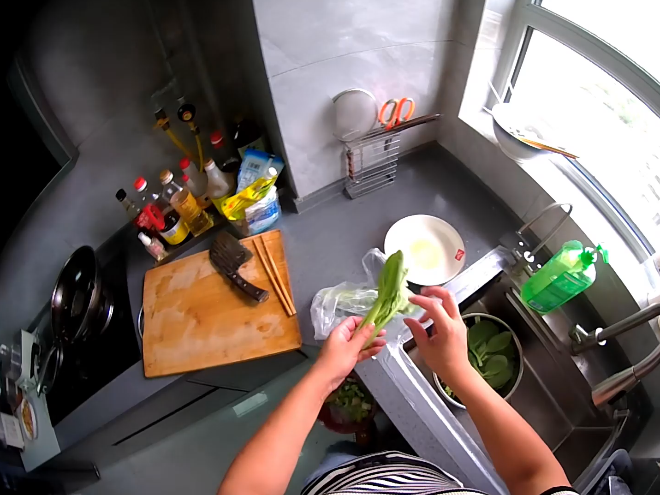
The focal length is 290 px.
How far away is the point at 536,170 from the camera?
586 mm

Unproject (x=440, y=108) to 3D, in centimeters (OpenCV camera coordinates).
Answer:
(32.2, -43.6, 75.3)

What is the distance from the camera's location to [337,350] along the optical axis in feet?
1.338

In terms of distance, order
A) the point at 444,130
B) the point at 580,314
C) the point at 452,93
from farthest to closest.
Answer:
the point at 444,130, the point at 452,93, the point at 580,314

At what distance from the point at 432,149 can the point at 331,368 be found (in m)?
0.817

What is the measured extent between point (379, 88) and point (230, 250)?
1.877 ft

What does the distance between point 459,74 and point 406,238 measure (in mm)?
492

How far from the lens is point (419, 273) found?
720 millimetres

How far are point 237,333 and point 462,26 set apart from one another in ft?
3.094

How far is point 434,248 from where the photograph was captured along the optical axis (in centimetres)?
69.9

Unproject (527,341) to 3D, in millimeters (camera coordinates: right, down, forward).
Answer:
(568, 272, 650)

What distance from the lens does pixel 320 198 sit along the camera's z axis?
809 mm

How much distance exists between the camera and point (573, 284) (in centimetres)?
43.5

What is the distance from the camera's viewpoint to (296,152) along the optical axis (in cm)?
66.8

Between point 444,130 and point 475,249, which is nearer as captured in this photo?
point 475,249

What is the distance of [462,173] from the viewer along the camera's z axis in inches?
32.90

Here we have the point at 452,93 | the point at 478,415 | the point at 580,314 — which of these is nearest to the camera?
the point at 478,415

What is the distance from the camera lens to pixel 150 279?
0.763 metres

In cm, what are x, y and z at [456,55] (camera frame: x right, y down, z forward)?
(30.4, -52.1, 57.2)

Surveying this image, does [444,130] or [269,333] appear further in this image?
[444,130]

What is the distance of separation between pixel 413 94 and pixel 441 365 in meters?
0.677

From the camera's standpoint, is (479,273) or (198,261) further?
(198,261)

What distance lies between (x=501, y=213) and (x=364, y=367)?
0.607 m
